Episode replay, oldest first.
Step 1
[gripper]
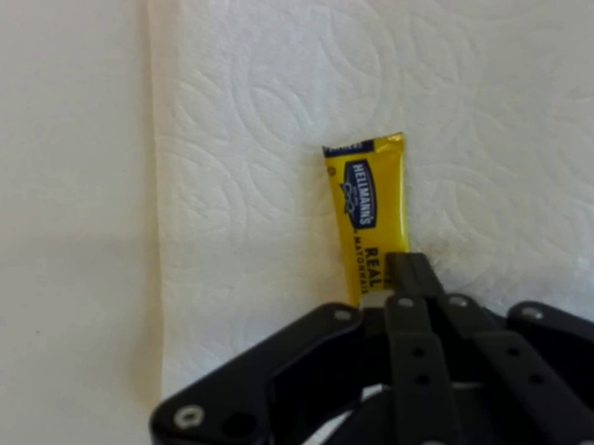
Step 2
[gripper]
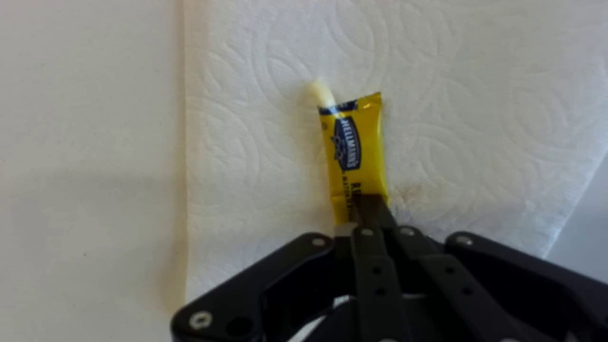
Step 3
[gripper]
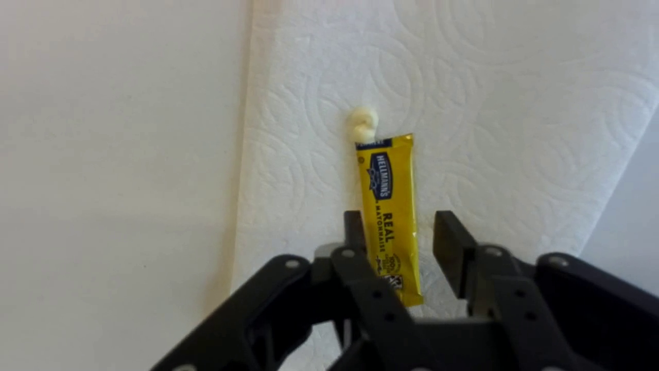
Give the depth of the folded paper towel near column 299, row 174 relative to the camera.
19.9 cm or so.

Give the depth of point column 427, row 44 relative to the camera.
Roughly 17.2 cm from the viewpoint.

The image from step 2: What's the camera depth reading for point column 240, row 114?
Estimated at 15.8 cm.

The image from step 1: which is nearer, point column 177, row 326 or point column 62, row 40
Point column 62, row 40 is in front.

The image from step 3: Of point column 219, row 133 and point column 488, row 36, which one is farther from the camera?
Point column 219, row 133 is further away.

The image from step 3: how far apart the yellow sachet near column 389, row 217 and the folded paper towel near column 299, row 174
The distance is about 5.2 cm.

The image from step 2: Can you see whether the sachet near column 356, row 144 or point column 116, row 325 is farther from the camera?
Point column 116, row 325 is further.

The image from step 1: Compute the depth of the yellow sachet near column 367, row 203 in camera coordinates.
I'd say 16.5 cm.

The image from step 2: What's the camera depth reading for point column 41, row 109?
I'd estimate 16.2 cm.

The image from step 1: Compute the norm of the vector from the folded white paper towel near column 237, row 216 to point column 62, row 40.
The distance is about 8.5 cm.

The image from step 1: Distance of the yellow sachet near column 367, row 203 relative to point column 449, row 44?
6.0 cm

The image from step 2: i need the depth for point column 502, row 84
About 14.1 cm from the camera.

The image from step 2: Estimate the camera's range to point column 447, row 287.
I'd estimate 9.1 cm.

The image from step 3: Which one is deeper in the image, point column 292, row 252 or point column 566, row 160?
Point column 292, row 252 is deeper.

